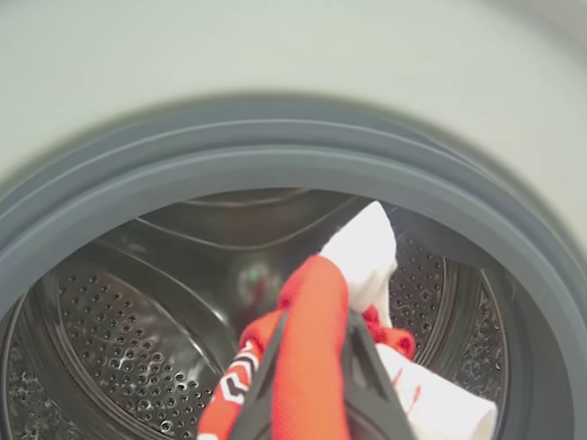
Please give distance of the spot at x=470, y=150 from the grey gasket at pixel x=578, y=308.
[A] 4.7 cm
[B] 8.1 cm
[B]
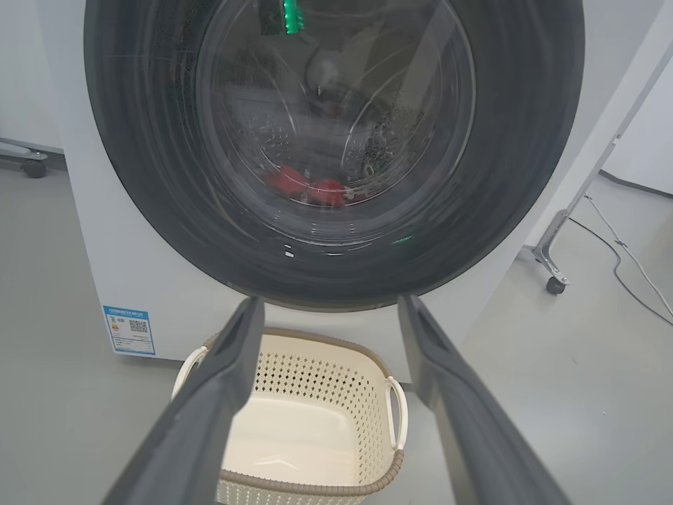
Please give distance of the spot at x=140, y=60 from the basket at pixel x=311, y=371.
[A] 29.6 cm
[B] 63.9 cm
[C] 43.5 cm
[C]
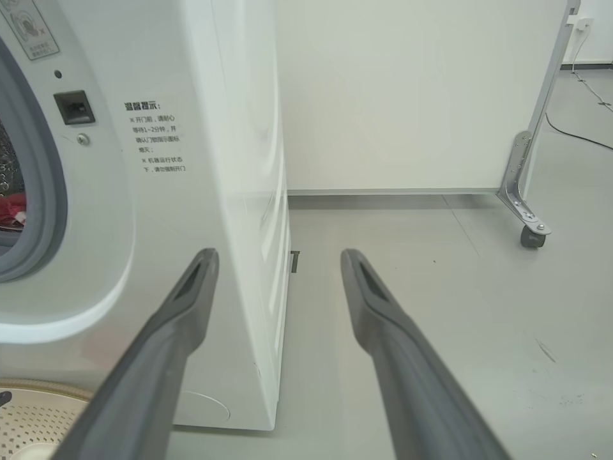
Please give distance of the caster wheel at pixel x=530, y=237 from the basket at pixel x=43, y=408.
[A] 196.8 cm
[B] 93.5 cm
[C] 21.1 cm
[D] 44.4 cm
[B]
